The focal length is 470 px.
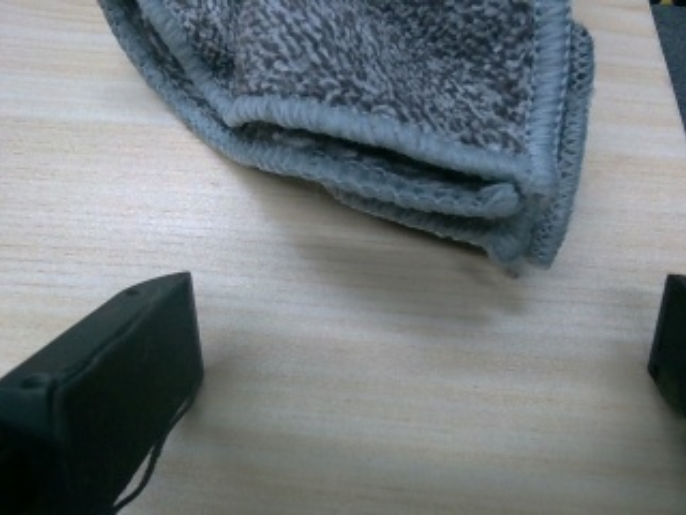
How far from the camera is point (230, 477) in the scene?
90 millimetres

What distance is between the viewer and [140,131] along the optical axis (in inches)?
5.27

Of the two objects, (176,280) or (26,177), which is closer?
(176,280)

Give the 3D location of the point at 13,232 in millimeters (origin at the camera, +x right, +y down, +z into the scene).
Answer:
(-81, -6, 121)

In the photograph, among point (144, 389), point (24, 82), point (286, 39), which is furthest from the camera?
point (24, 82)

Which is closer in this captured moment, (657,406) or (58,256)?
(657,406)

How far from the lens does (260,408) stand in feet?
0.315

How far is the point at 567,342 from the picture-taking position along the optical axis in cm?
9.7

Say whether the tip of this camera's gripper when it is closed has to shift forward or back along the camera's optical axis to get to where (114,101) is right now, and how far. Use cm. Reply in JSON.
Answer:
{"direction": "forward", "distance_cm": 2.9}

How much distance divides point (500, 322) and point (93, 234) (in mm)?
100

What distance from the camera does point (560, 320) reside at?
10.0 centimetres

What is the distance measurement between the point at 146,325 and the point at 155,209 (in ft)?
0.195

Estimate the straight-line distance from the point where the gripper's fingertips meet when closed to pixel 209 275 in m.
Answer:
0.050

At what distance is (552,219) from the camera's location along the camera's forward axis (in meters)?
0.088

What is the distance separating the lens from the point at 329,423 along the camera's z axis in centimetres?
9.3

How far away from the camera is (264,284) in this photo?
0.360 feet

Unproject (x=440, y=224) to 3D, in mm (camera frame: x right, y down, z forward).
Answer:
(21, -7, 99)

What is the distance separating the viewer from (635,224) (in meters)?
0.111

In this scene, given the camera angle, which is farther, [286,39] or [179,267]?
[179,267]

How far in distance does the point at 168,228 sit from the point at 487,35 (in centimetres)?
8.5

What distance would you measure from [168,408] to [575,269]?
0.090m

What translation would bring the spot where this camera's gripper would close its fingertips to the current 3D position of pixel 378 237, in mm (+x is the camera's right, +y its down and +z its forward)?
(-10, -14, 2)

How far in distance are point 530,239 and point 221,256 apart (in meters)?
0.070

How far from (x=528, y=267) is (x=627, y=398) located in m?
0.035

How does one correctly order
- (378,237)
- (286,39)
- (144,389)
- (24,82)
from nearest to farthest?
(144,389) → (286,39) → (378,237) → (24,82)

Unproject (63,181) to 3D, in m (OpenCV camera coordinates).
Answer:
(-0.073, -0.020, 0.128)

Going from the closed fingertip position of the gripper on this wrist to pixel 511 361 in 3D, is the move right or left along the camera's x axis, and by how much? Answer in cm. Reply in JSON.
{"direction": "right", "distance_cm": 1.7}
